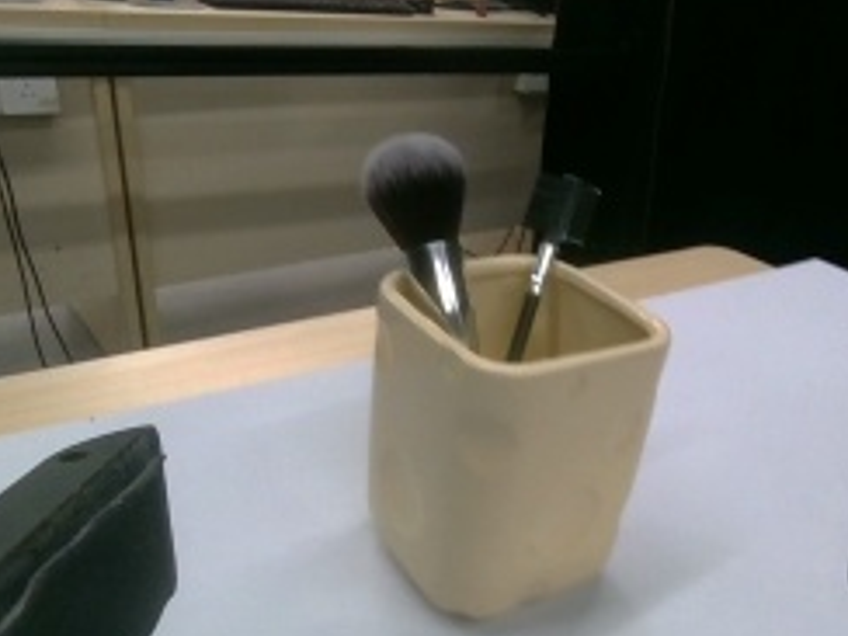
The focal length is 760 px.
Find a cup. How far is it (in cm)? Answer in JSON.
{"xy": [509, 460], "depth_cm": 23.0}
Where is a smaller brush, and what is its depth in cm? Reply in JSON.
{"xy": [561, 217], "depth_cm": 28.6}
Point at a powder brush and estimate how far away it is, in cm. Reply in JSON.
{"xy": [422, 199], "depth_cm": 24.5}
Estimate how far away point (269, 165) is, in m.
1.510
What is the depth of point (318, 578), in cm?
28.9
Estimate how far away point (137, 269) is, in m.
1.437
